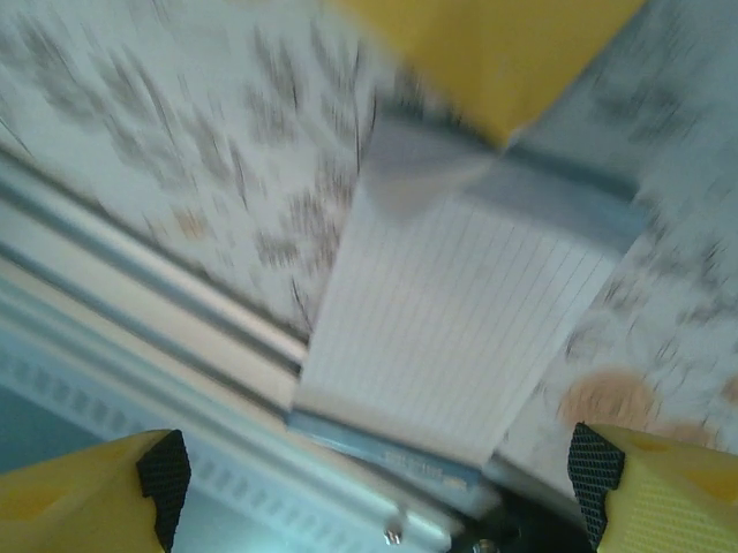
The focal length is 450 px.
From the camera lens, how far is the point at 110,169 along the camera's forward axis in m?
0.175

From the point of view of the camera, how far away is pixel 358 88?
0.149 m

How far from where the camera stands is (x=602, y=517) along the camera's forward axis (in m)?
0.082

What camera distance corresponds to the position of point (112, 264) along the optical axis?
0.193m

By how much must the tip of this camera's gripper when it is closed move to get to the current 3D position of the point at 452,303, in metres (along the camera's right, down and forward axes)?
(0.031, -0.025, 0.087)

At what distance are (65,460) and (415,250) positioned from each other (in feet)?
0.411

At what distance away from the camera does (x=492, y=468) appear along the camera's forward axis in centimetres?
22.1

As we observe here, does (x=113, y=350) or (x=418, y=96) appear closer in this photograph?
(x=418, y=96)

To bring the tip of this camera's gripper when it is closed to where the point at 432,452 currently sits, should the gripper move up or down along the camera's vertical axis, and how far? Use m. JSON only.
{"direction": "down", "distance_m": 0.050}

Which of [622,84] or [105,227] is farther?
[105,227]

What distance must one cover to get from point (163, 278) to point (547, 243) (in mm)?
157

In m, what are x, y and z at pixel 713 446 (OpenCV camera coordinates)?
(0.150, 0.075, 0.196)

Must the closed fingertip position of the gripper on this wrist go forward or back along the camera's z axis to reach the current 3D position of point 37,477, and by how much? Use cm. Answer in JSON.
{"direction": "back", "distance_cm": 2.2}

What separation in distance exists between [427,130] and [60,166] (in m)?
0.145

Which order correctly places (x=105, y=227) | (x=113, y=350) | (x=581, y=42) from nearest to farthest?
(x=581, y=42) < (x=105, y=227) < (x=113, y=350)

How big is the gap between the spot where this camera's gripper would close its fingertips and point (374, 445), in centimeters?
13.1

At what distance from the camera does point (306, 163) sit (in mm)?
163

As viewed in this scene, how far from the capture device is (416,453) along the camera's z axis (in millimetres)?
220

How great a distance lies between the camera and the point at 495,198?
15.9 centimetres

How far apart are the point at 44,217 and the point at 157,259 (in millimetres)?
51

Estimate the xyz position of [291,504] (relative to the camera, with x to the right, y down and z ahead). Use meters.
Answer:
(-0.046, 0.129, 0.253)

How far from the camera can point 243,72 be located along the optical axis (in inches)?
5.97

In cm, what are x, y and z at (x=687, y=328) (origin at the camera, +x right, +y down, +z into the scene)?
(12.2, 2.0, 17.3)

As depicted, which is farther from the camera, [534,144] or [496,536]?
[496,536]

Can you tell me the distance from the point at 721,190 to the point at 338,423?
18.1 cm

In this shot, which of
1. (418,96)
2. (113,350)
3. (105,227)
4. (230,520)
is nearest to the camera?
(418,96)

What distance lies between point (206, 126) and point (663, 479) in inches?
6.45
